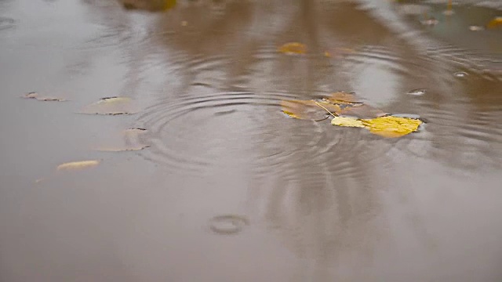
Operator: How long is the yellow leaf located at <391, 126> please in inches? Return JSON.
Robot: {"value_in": 2.5}
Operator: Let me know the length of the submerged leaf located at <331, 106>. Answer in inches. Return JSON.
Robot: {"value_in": 5.0}
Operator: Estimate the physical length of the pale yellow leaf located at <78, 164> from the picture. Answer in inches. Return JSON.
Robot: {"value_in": 1.9}
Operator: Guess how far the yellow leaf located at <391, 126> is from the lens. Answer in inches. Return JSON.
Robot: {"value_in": 44.4}
